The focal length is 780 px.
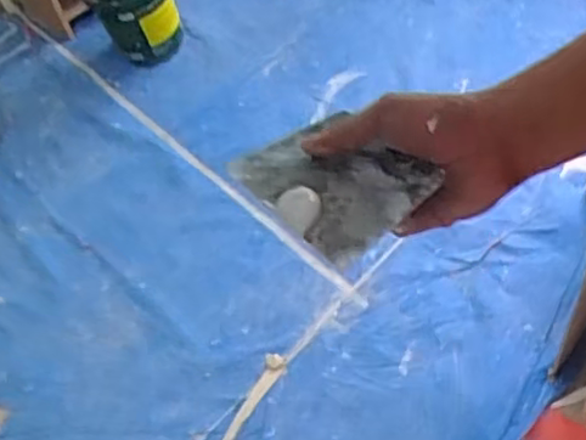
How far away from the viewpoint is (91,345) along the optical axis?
236.9cm

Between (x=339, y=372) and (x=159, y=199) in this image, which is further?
(x=159, y=199)

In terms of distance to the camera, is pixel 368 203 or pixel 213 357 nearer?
pixel 368 203

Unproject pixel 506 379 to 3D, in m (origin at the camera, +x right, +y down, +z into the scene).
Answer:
(0.582, 0.436, 2.059)

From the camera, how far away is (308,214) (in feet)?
1.59

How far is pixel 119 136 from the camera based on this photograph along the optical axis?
2.84 metres

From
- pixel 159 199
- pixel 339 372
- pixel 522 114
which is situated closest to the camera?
pixel 522 114

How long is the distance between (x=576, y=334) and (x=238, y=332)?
0.96m

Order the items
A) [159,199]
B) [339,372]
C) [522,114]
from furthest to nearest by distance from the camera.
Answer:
[159,199] > [339,372] > [522,114]

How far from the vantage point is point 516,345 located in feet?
6.92

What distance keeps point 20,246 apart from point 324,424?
1.19 meters

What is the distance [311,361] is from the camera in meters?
2.19

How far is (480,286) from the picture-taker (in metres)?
2.21

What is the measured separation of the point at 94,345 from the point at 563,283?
1377mm

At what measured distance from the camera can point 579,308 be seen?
196.1cm

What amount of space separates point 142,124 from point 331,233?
2.46 m

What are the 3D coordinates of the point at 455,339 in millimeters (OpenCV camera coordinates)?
(457, 337, 2157)

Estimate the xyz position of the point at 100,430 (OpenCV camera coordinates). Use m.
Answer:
(-0.525, 0.583, 2.198)

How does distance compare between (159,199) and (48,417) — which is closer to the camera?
(48,417)

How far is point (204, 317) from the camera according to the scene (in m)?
2.36

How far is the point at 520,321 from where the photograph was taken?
7.051 feet

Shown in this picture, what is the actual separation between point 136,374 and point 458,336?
923 millimetres

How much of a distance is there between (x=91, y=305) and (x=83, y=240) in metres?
0.23
